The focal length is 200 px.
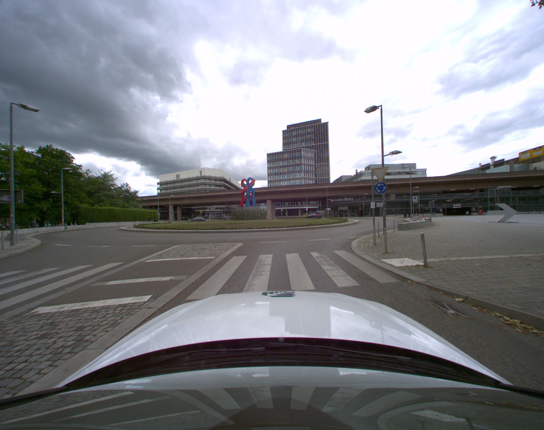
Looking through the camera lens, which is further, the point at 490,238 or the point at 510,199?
the point at 510,199

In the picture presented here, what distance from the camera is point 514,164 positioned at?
69078 millimetres

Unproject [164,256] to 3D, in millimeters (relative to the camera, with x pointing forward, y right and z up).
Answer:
(7765, -4258, -1602)

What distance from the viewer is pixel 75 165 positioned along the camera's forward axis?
130ft

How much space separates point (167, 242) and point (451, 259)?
13722 mm

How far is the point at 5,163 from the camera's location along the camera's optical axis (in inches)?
1094

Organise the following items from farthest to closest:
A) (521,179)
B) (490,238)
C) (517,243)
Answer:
(521,179) > (490,238) > (517,243)

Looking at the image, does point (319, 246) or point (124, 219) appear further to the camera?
point (124, 219)

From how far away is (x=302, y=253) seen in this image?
800 cm

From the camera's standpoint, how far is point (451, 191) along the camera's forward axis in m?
67.7

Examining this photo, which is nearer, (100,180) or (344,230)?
(344,230)

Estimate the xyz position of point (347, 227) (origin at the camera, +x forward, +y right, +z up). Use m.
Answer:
(20.91, 7.40, -1.37)

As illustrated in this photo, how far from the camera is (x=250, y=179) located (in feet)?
118

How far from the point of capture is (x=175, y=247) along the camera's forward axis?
10.2 meters

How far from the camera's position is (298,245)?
9867 millimetres

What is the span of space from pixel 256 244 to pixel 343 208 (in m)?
65.1

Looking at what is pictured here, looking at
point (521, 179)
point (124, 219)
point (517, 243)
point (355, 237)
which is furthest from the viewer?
point (521, 179)

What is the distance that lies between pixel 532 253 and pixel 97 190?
239 ft

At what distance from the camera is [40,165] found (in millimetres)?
37056

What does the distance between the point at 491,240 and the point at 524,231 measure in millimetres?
5330

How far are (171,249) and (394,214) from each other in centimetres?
6780

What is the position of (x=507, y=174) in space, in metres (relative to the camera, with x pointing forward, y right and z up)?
(57.50, 65.41, 11.07)

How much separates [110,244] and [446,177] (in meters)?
78.9
